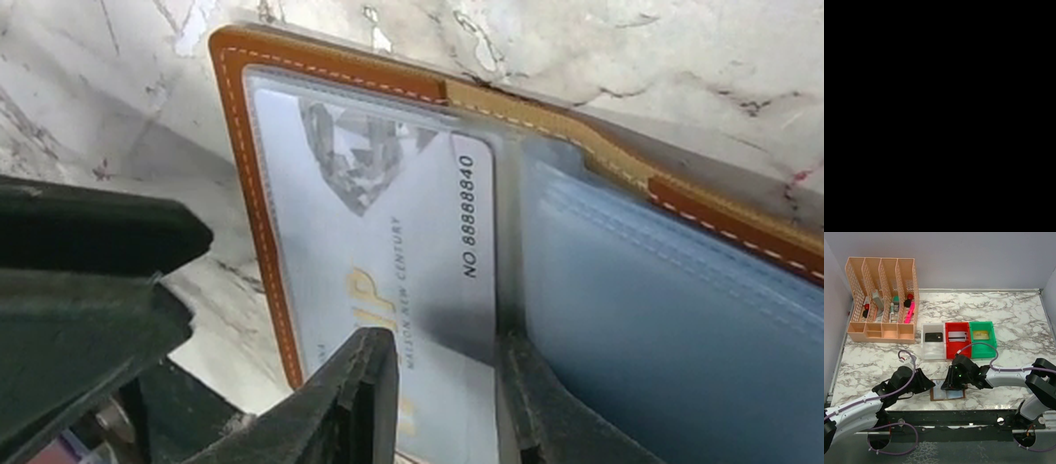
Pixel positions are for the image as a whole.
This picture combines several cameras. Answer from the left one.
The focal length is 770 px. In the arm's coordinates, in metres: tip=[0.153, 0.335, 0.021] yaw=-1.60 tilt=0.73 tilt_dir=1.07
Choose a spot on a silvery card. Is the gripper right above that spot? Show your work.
Silvery card: at (373, 219)
Spot straight below the gripper: (457, 337)
Error right in the image ≈ -0.019 m
Error up in the image ≈ 0.020 m
Image right, in the arm's axes = (cos(yaw), sin(yaw)) = (cos(-1.60), sin(-1.60)) = (-0.029, -1.000)
Image up, in the arm's axes = (-sin(yaw), cos(yaw)) = (1.000, -0.029)
Move = error right × image right + error up × image up = -0.019 × (-0.029, -1.000) + 0.020 × (1.000, -0.029) = (0.021, 0.018) m
Target = tip + move = (0.153, 0.335) + (0.021, 0.018) = (0.174, 0.353) m
Distance to move = √(0.021² + 0.018²) = 0.028 m
Lined up (within 0.02 m)? 0.028 ≥ 0.02, so no
